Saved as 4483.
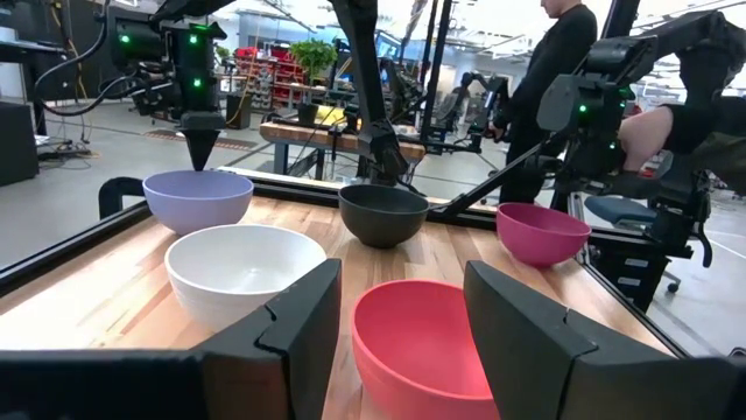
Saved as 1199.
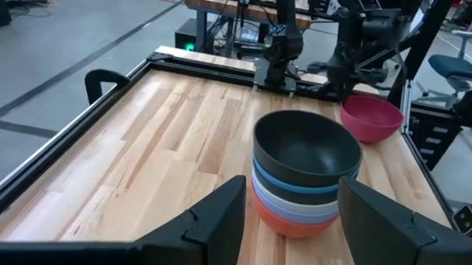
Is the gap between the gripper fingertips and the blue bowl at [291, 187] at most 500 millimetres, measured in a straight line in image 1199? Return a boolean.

True

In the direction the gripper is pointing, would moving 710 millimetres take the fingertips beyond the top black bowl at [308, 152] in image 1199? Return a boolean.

True

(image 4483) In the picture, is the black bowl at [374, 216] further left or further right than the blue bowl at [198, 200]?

right

